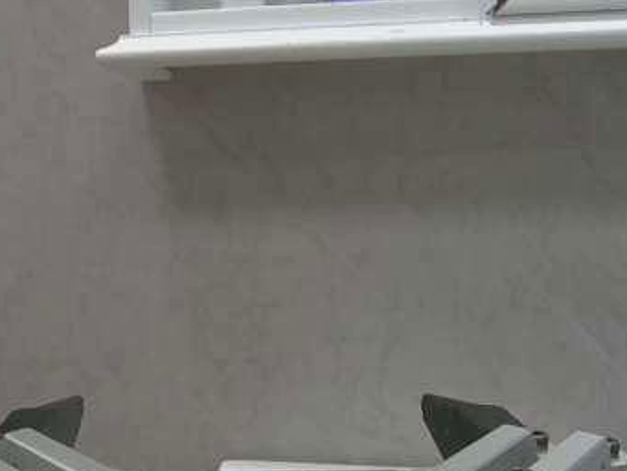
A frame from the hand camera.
What's the spatial distance between the surface at (364, 164) and the surface at (495, 313)?
[A] 17 cm
[B] 10 cm
[C] 31 cm
[D] 6 cm
[A] 17 cm

What's the distance between the surface at (583, 219) and the surface at (374, 273)?
[A] 18 cm
[B] 3 cm
[C] 5 cm
[D] 10 cm
[A] 18 cm

Give me the range from the camera to the surface at (374, 273).
[A] 45 cm
[B] 66 cm
[C] 31 cm
[D] 21 cm
[B] 66 cm

What's the distance to the surface at (48, 291) from the camera position?
[A] 66 cm
[B] 45 cm
[A] 66 cm

